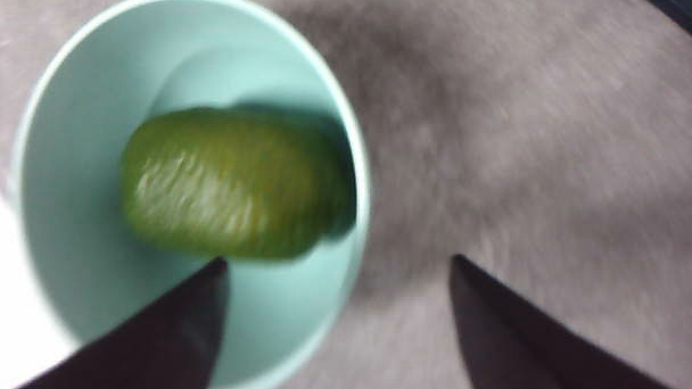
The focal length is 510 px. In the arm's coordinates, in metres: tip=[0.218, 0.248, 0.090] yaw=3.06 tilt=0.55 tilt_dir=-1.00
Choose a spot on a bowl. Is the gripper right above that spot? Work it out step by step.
Bowl: at (100, 59)
Spot straight below the gripper: (361, 262)
Offset right in the image ~ -0.089 m
Offset up in the image ~ 0.060 m
Image right, in the arm's axes = (cos(yaw), sin(yaw)) = (cos(3.06), sin(3.06)) = (-0.997, 0.082)
Image up, in the arm's axes = (-sin(yaw), cos(yaw)) = (-0.082, -0.997)
Move = offset right * image right + offset up * image up = -0.089 * (-0.997, 0.082) + 0.060 * (-0.082, -0.997) = (0.084, -0.067) m
Goal = tip + move = (0.218, 0.248) + (0.084, -0.067) = (0.302, 0.181) m
Length of the move = sqrt(0.084**2 + (-0.067)**2) = 0.107 m
Lined up (within 0.02 m)? 0.107 >= 0.02, so no
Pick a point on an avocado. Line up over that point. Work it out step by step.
Avocado: at (230, 184)
Spot straight below the gripper: (361, 262)
Offset right in the image ~ -0.041 m
Offset up in the image ~ 0.020 m
Image right, in the arm's axes = (cos(yaw), sin(yaw)) = (cos(3.06), sin(3.06)) = (-0.997, 0.082)
Image up, in the arm's axes = (-sin(yaw), cos(yaw)) = (-0.082, -0.997)
Move = offset right * image right + offset up * image up = -0.041 * (-0.997, 0.082) + 0.020 * (-0.082, -0.997) = (0.039, -0.023) m
Goal = tip + move = (0.218, 0.248) + (0.039, -0.023) = (0.257, 0.225) m
Length of the move = sqrt(0.039**2 + (-0.023)**2) = 0.045 m
Lined up before moving (within 0.02 m)? 0.045 >= 0.02, so no
